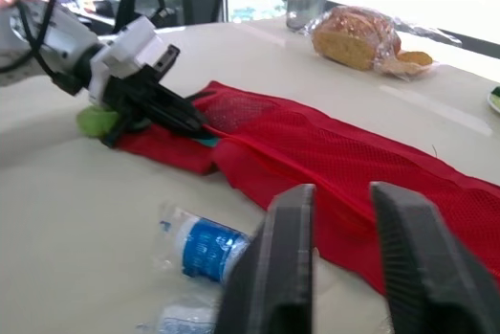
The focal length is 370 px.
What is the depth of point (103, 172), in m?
0.331
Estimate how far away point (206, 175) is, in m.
0.341
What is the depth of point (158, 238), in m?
0.270
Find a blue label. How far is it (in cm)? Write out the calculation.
Position in the image: (209, 243)
Endpoints: (202, 275), (222, 225)
Span in the image = sqrt((222 - 202)^2 + (275 - 225)^2) = 54 px
Physical span ≈ 3.4 cm
Distance = focal length * physical span / span in the image = 370 * 3.4 / 54 = 23.3 cm
